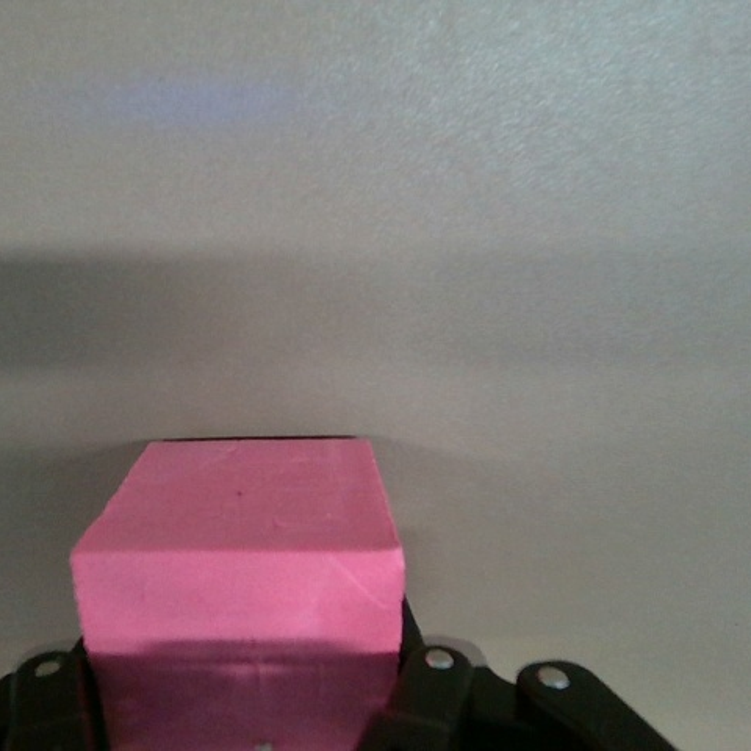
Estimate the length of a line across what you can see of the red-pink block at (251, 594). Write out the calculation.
Real span: about 5.9 cm
Opposite edges: (77, 594), (402, 594)
Span in pixels = 402 - 77 = 325 px
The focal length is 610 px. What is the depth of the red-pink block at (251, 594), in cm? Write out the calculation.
Depth = focal length * real span / span in pixels = 610 * 5.9 / 325 = 11.1 cm
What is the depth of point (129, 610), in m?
0.109
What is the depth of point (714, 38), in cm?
14.0
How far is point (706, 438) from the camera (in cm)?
17.1
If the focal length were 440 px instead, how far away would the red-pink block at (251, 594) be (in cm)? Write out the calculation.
Depth = focal length * real span / span in pixels = 440 * 5.9 / 325 = 8.0 cm
